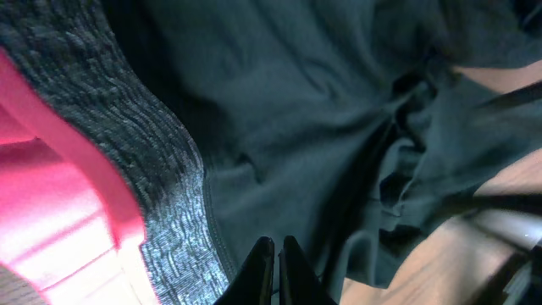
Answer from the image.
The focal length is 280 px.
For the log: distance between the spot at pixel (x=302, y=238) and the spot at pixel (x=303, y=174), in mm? It's about 47 millimeters.
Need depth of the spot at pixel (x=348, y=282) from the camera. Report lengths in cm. The spot at pixel (x=348, y=282) sits about 23.6 centimeters away.
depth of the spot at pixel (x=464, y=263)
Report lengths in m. 0.370 meters, roughly.
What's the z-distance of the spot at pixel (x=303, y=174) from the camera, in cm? Approximately 18.7 centimeters.
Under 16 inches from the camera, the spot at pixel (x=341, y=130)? Yes.
